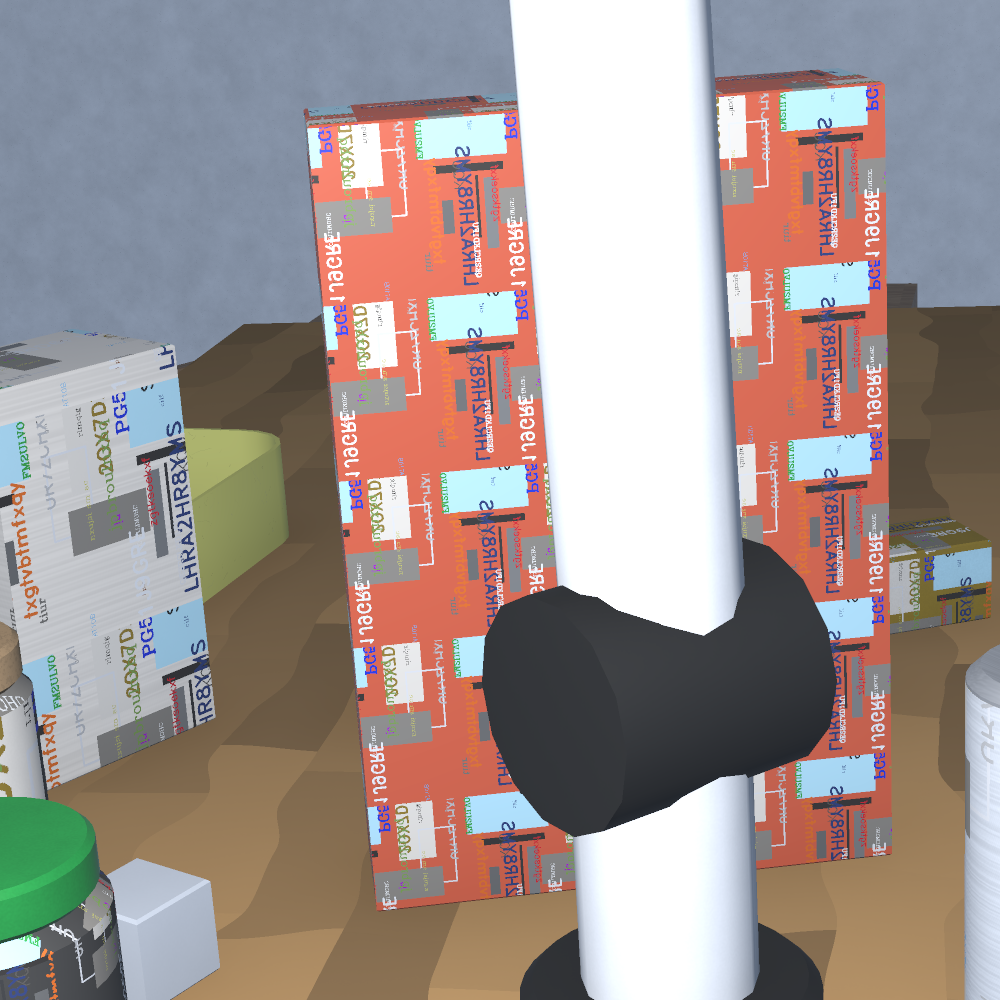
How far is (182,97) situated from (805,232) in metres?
3.10

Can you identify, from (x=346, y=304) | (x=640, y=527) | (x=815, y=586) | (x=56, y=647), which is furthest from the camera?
(x=56, y=647)

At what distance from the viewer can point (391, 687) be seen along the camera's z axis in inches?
28.36

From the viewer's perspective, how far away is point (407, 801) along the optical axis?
73.3 cm

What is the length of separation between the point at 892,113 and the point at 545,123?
2963 mm

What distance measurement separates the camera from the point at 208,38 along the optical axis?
3618 millimetres

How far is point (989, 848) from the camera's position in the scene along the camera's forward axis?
0.57 meters

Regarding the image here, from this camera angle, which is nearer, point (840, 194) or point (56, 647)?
point (840, 194)

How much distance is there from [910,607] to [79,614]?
1.242ft

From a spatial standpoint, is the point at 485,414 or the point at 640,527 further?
the point at 485,414

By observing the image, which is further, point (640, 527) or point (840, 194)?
point (840, 194)

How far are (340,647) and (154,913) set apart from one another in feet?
1.08

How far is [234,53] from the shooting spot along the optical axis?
3615 millimetres

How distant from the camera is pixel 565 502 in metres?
0.57

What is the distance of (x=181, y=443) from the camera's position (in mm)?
887

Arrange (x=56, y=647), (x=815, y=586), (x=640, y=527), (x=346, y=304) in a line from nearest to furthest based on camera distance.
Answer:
1. (x=640, y=527)
2. (x=346, y=304)
3. (x=815, y=586)
4. (x=56, y=647)

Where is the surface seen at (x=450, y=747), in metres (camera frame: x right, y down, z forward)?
(-0.017, 0.086, 0.729)

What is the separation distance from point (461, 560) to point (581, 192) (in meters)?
0.20

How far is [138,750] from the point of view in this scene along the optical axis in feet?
2.94

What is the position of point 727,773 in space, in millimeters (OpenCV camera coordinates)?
(63, 76, 580)

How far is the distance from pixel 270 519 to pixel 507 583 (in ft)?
1.48

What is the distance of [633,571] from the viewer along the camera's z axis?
560 millimetres

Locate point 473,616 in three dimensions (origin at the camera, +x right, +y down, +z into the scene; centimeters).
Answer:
(-0.9, 4.0, 71.6)
